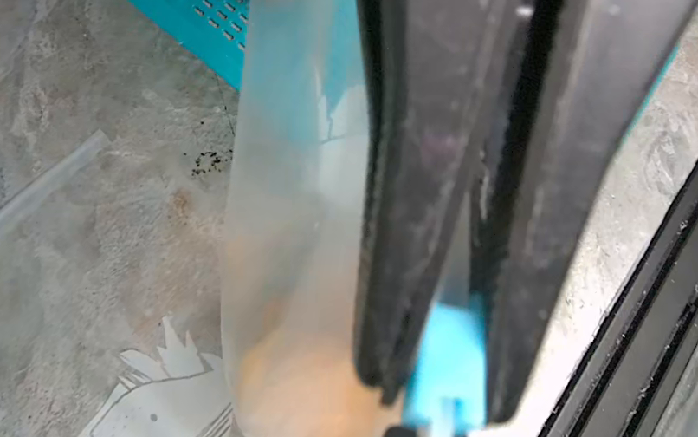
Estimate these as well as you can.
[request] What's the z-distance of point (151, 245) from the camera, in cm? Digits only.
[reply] 42.6
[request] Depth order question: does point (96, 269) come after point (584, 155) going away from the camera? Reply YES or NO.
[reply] YES
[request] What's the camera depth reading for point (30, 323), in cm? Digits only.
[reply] 41.6
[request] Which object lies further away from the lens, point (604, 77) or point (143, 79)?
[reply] point (143, 79)
